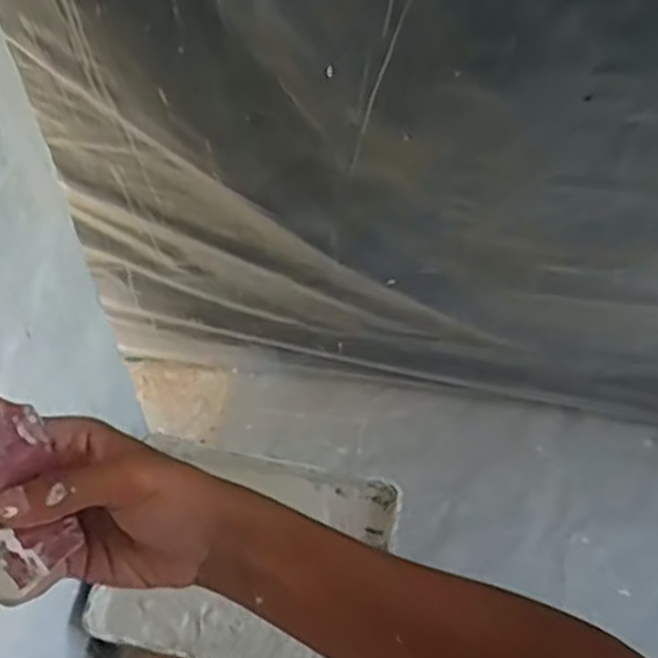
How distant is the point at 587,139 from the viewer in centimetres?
86.5

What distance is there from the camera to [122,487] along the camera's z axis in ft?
1.216

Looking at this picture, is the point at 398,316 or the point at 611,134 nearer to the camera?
the point at 611,134

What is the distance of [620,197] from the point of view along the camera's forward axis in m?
0.967

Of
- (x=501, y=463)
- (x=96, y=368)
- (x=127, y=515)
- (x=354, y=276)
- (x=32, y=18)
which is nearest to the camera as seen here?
(x=127, y=515)

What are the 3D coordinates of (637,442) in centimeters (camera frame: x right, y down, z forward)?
(56.0, 20.9, 158.8)

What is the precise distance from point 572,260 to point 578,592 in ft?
2.197

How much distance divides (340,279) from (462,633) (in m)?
0.898

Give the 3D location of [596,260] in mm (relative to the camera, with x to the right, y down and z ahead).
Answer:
(341, -87, 1123)

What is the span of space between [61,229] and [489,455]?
105.3 cm

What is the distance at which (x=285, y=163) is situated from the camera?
1012 mm

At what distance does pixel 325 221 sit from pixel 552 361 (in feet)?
1.704

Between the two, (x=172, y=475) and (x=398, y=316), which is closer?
(x=172, y=475)

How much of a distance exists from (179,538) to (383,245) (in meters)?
0.822

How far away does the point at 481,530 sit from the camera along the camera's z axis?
1.483 m

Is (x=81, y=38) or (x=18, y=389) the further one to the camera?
(x=81, y=38)

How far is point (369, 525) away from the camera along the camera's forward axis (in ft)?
3.546

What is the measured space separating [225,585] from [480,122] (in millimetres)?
609

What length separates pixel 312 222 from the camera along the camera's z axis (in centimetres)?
113.0

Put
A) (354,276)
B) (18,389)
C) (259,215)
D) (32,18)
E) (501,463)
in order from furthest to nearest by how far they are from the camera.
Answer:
(501,463), (354,276), (259,215), (32,18), (18,389)

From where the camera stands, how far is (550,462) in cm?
164.5

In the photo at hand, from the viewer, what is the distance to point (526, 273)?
3.896 feet

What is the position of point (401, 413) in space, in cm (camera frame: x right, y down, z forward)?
(13.6, 16.3, 163.8)
